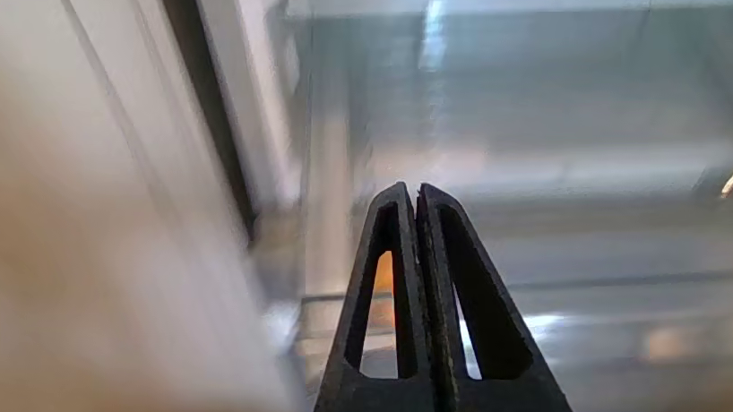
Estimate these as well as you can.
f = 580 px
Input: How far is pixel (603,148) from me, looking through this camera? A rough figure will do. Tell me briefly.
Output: Approximately 61 cm.
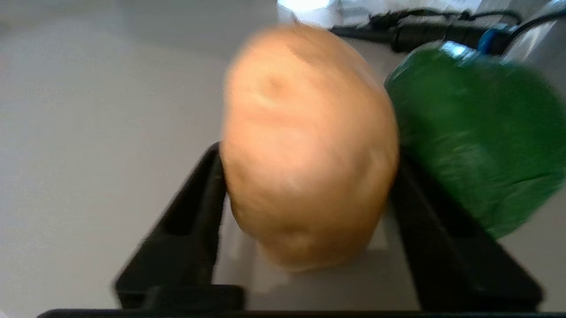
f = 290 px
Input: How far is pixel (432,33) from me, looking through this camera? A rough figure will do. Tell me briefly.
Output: Approximately 26 cm.
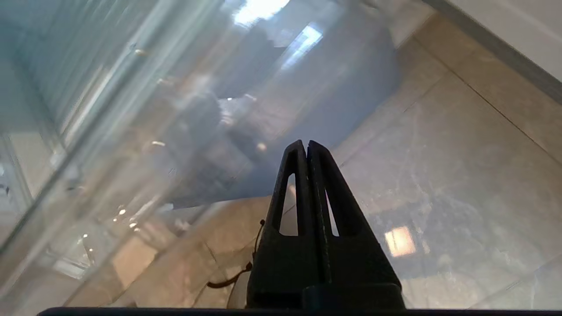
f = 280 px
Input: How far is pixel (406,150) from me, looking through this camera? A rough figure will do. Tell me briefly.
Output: Approximately 103 cm.
